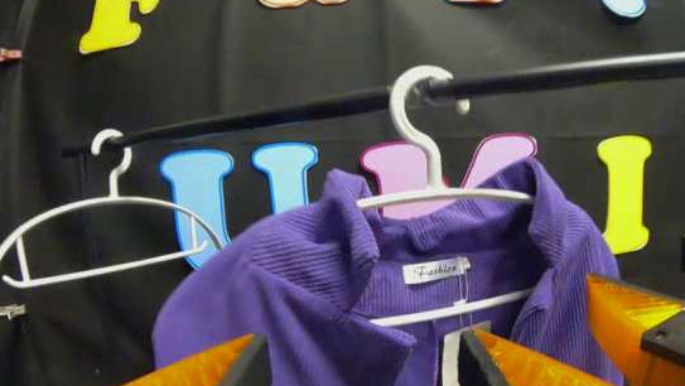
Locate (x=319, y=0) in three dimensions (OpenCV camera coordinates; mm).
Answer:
(-54, -466, 774)

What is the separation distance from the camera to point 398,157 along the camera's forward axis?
72.9cm

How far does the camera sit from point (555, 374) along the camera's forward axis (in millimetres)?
103

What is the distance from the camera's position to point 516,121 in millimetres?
734

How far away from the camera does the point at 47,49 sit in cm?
77.7

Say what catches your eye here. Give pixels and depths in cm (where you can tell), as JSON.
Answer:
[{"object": "black rail", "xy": [644, 62], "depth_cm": 18.6}, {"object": "empty white hanger", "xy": [95, 242]}, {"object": "purple jacket", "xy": [341, 356], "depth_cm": 23.2}]

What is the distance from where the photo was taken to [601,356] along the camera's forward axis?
253 millimetres

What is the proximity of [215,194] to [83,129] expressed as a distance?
38.5 cm

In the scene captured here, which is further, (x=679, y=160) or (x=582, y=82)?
(x=679, y=160)

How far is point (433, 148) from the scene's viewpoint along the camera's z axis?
260mm

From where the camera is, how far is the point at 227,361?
132 millimetres

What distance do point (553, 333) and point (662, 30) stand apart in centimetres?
96.7

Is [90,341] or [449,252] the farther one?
[90,341]

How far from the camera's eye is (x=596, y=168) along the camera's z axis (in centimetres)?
72.0

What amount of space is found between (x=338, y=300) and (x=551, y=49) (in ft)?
2.64

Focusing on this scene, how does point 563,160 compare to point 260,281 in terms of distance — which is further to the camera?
point 563,160

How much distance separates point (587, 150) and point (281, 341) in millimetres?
755

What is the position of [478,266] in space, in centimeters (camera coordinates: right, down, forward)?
(10.3, 6.7, 29.3)
